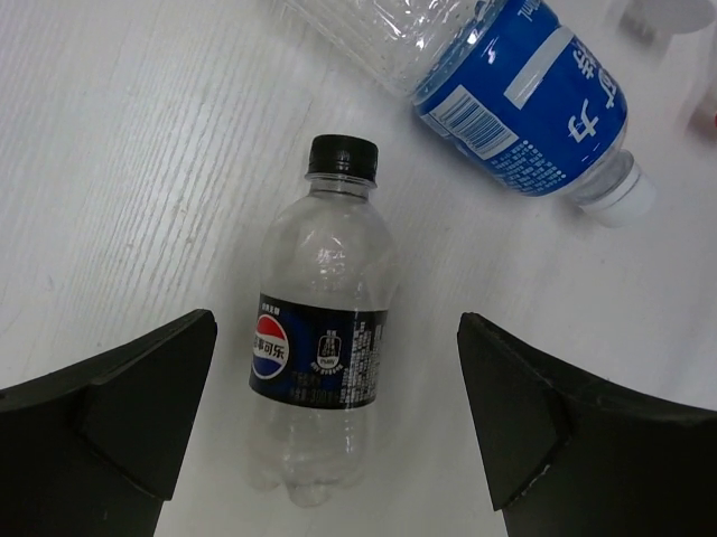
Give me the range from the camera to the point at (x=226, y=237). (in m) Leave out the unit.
0.215

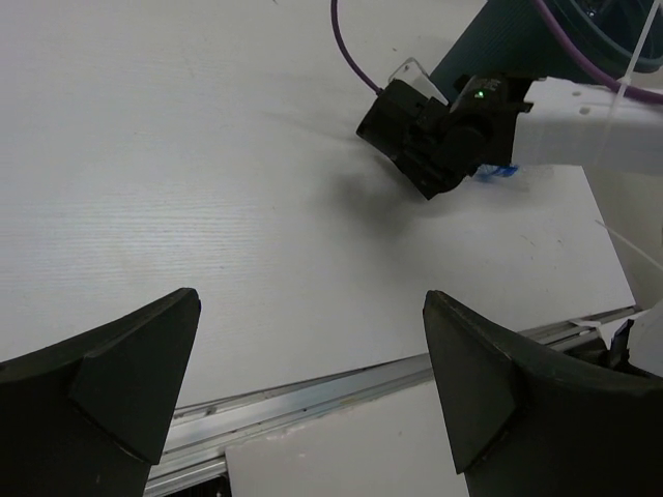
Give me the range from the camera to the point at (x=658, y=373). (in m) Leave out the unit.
0.451

